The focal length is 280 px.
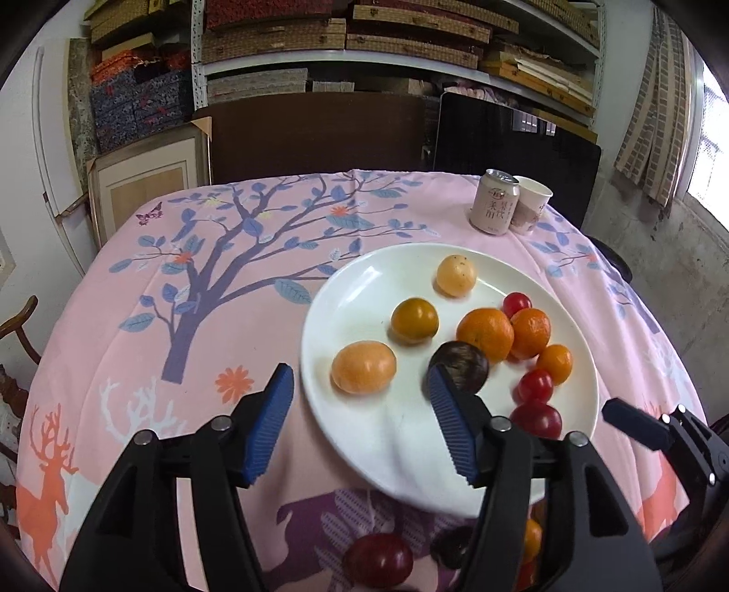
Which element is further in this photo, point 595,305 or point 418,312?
point 595,305

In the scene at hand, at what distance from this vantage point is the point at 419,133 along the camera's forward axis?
946 millimetres

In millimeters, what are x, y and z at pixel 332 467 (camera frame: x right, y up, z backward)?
(-18, -111, -161)

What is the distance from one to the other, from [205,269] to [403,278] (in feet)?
0.73

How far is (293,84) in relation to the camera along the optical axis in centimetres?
80.3

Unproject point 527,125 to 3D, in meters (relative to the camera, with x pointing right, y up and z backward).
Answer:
(0.693, 0.723, -0.837)

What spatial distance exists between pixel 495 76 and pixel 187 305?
133.3 cm

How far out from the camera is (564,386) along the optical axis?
7.63 inches

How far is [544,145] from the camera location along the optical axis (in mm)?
897

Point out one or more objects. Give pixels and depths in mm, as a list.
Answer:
- white plate (410, 446): 166 mm
- dark purple fruit (459, 364): 180 mm
- yellow-orange fruit (363, 367): 175 mm
- paper cup (531, 205): 359 mm
- can (494, 201): 352 mm

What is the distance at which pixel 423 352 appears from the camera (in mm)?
225

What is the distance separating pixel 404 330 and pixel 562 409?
15.7 cm

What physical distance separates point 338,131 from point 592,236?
1.44 metres

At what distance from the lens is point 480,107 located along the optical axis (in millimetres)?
799

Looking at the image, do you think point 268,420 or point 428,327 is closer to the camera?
point 268,420

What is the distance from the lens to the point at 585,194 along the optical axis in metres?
1.05

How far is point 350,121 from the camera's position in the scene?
88.8cm

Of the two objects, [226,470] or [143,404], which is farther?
[143,404]
